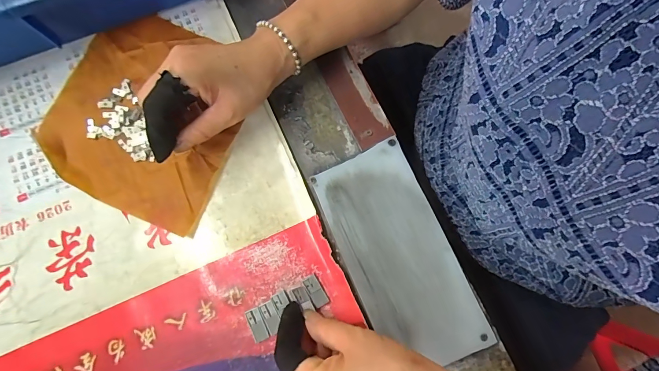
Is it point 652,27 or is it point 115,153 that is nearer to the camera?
point 652,27

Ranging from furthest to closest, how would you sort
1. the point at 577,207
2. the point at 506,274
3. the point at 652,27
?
the point at 506,274 > the point at 577,207 > the point at 652,27

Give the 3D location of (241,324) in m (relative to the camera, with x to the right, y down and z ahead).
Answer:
(-0.078, 0.124, 0.313)

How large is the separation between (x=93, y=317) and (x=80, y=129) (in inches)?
7.16

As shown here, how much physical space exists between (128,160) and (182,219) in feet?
0.268

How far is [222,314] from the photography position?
314 millimetres

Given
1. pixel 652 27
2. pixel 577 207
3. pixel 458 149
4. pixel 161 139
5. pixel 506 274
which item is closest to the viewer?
pixel 652 27

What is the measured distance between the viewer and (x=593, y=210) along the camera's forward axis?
0.218 metres

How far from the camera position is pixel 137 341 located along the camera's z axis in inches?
12.18

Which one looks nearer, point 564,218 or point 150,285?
point 564,218

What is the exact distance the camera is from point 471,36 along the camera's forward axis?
25.3cm

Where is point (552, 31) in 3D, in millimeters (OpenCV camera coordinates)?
(129, -89, 202)

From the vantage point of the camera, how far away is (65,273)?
12.66 inches

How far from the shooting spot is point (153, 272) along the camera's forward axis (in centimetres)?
32.1

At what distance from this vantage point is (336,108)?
13.94 inches

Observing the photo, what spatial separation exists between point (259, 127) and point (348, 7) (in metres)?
0.139

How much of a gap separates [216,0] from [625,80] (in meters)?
0.367

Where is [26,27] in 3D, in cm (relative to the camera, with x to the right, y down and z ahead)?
(-27.5, -14.3, 31.8)

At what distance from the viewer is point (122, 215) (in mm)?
329

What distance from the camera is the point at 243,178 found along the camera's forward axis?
33.9 cm

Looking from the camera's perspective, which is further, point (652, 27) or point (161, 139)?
point (161, 139)

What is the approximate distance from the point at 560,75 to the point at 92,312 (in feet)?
1.339

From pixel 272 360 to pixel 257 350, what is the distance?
1.5 centimetres
